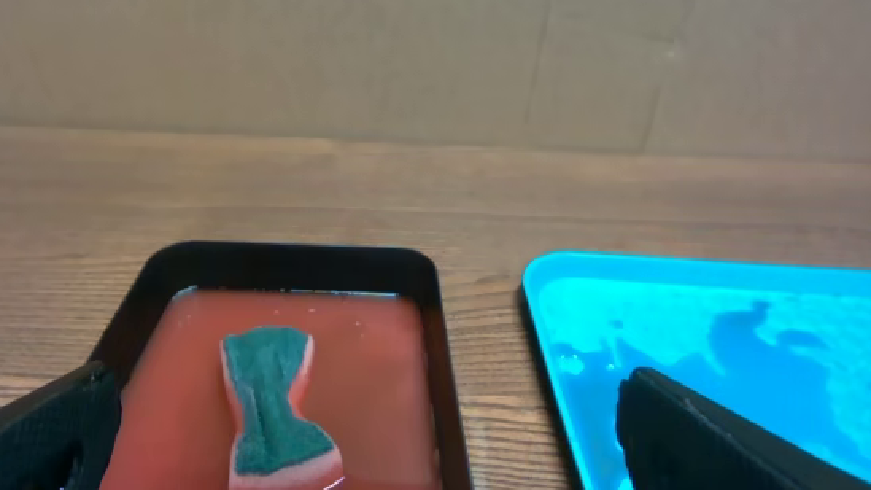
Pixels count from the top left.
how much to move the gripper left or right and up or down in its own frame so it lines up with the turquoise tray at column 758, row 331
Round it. Right 27 centimetres / down 16 centimetres.
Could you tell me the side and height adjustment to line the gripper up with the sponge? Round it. Left 4 centimetres / down 13 centimetres.
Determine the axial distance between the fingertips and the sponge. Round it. 9 centimetres.
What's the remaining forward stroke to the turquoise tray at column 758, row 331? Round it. 21 centimetres.
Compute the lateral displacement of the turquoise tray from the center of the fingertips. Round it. Right 27 centimetres.
